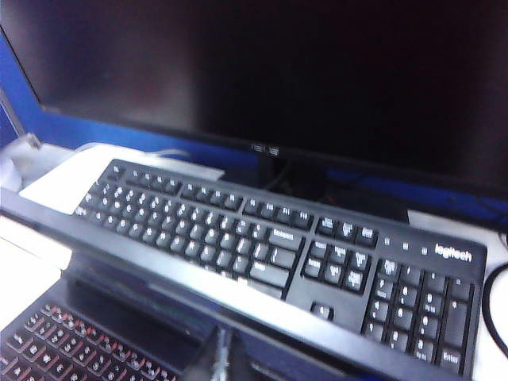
The forward offset of the separate black keyboard at (277,245) from the gripper's fingertips along the tool axis is 8.5 in.
With respect to the fingers, the separate black keyboard at (277,245) is located on the right.
